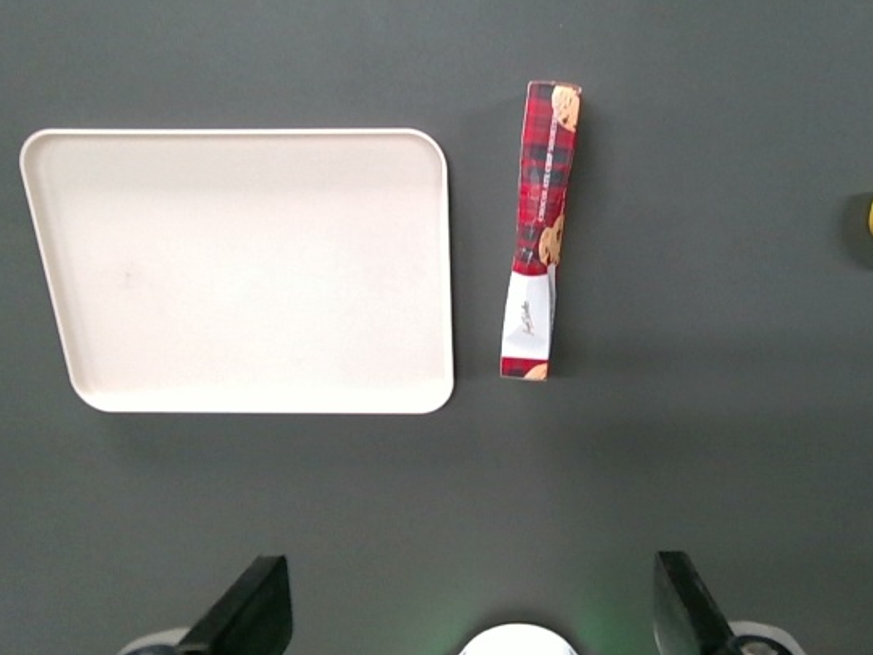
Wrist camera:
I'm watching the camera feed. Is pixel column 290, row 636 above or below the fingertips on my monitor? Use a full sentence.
Pixel column 290, row 636 appears below the fingertips in the image.
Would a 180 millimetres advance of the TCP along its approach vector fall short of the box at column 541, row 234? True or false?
true
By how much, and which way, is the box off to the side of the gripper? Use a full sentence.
The sideways correction needed to align the end effector with the box is 35 millimetres to the right.
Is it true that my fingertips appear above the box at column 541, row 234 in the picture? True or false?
False.
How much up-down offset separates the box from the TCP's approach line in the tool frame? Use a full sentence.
From the hand camera's perspective, the box is offset from the gripper centerline by 90 millimetres up.
